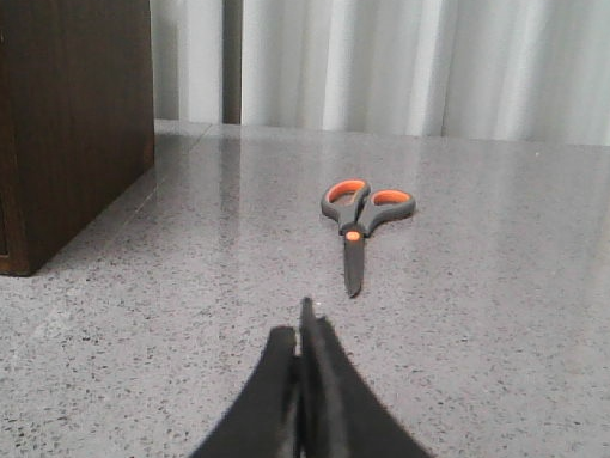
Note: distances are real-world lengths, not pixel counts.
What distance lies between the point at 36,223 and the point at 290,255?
0.16 m

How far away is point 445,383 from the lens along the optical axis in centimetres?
28.9

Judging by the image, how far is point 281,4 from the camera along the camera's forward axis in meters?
0.72

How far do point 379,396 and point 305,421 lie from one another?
0.19m

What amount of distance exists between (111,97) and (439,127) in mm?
458

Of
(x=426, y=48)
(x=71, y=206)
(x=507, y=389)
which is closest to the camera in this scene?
(x=507, y=389)

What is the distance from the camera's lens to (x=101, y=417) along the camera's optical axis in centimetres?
25.2

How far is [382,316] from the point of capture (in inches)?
13.52

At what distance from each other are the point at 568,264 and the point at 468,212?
108mm

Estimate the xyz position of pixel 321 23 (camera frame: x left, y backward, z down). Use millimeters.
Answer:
(-20, -724, -255)

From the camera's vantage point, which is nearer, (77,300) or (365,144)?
(77,300)

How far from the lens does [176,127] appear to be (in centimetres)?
74.7

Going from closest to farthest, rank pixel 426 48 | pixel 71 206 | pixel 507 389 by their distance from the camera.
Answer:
pixel 507 389 → pixel 71 206 → pixel 426 48

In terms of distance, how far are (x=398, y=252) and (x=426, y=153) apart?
11.95 inches

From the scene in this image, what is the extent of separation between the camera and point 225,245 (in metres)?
0.42

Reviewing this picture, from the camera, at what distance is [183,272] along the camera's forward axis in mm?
378

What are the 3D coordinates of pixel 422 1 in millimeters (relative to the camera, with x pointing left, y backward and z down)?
(-142, -709, -275)

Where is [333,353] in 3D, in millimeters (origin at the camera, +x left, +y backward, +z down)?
(-5, -99, 21)

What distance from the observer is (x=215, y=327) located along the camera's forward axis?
322mm

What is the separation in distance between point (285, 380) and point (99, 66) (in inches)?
15.58

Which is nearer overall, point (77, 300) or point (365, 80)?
point (77, 300)

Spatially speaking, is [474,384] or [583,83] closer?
[474,384]

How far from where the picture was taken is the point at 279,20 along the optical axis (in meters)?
0.73
